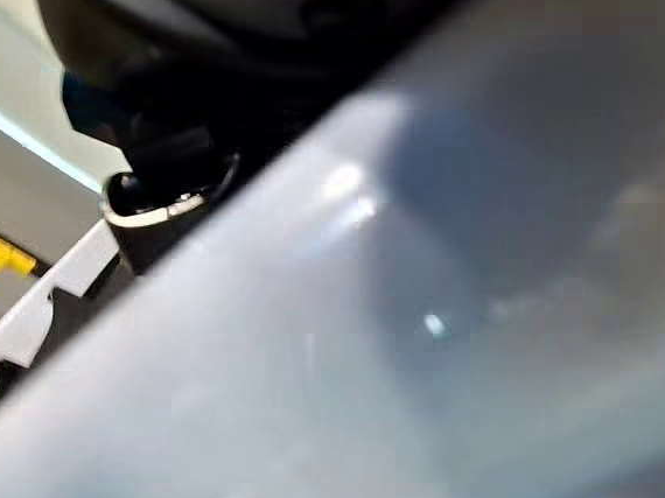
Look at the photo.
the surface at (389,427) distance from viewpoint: 54 millimetres.
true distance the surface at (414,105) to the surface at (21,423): 67 millimetres.
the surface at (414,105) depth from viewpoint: 44 millimetres.
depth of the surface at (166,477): 45 millimetres.
